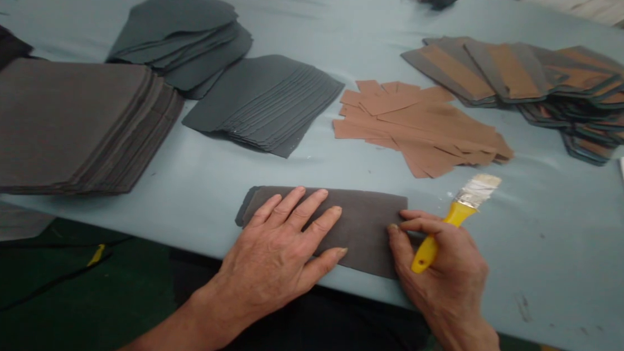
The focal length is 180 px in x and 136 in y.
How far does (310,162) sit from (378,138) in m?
0.131

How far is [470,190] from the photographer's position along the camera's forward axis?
210 millimetres

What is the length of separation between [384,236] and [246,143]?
9.79 inches

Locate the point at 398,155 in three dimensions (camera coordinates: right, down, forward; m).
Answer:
(0.140, -0.044, 0.298)

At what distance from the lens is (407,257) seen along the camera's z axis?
0.645 feet

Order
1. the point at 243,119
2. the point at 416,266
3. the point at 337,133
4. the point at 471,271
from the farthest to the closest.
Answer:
the point at 337,133, the point at 243,119, the point at 416,266, the point at 471,271

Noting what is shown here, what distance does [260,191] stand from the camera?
0.229m

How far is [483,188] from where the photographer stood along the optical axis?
207 mm

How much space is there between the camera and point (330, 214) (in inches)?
8.22

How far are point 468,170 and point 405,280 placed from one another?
24.6 cm

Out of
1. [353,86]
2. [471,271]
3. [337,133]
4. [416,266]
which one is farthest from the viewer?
[353,86]

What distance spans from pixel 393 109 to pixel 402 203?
0.229 metres

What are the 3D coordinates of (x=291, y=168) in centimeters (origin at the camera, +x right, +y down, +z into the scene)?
(-2.9, -1.3, 25.2)

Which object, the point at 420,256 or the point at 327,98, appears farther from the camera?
the point at 327,98

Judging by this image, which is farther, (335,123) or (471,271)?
(335,123)

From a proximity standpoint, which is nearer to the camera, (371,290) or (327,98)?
(371,290)

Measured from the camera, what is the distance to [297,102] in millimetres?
281

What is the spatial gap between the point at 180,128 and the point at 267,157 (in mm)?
145

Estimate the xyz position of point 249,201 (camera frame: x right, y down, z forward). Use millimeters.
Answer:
(-82, 46, 224)

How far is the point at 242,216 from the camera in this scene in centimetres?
21.3

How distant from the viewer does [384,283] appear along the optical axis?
0.687 feet

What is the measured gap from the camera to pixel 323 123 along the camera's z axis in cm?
29.7

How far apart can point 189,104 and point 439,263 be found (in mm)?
424
